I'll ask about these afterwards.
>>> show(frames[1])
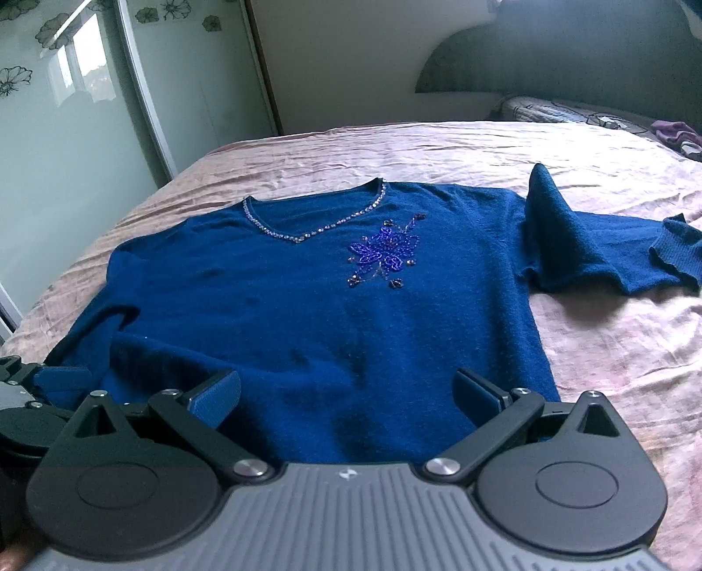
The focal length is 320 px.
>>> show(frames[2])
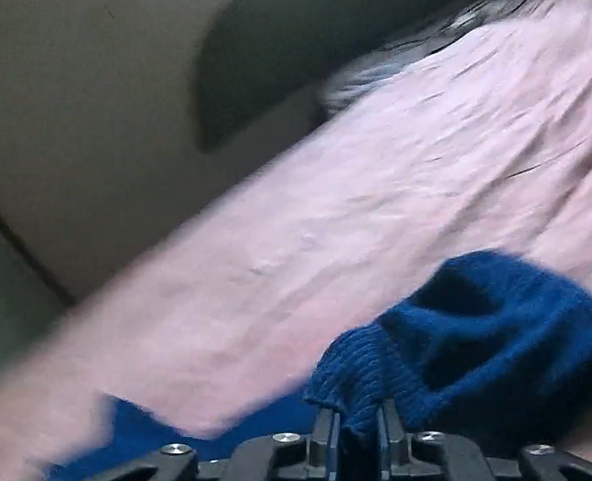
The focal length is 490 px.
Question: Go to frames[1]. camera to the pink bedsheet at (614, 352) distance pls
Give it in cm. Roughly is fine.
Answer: Around 17 cm

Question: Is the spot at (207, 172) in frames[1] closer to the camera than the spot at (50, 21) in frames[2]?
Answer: Yes

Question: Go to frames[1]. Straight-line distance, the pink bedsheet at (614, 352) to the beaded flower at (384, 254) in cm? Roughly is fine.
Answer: Around 22 cm

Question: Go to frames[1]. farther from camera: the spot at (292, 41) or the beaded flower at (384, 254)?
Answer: The spot at (292, 41)

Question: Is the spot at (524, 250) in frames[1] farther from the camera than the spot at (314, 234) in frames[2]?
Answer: No

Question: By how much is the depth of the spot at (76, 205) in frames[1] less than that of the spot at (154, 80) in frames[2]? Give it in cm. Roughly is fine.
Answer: 74 cm

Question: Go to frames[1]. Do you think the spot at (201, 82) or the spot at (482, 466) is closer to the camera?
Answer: The spot at (482, 466)

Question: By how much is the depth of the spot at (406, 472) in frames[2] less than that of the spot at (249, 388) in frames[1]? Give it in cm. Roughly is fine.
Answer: 10 cm

